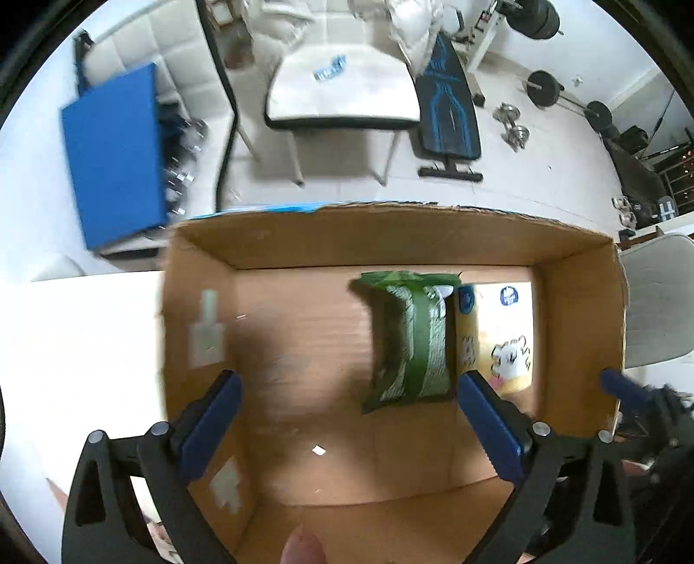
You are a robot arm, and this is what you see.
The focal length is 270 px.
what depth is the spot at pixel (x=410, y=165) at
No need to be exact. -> approx. 0.99 meters
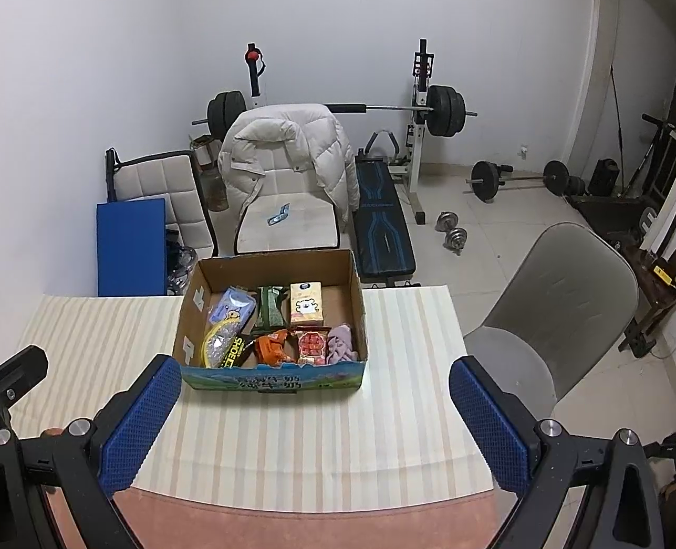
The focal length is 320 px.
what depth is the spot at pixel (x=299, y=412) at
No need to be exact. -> approx. 0.53 meters
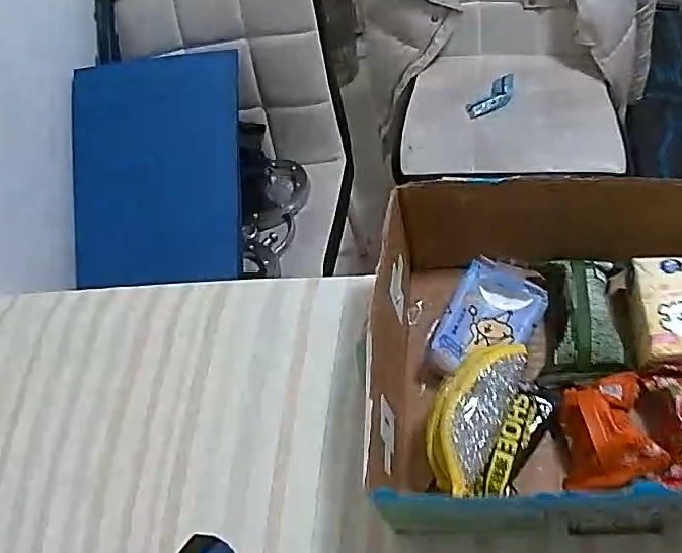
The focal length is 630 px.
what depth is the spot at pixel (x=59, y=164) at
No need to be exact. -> approx. 0.92 meters
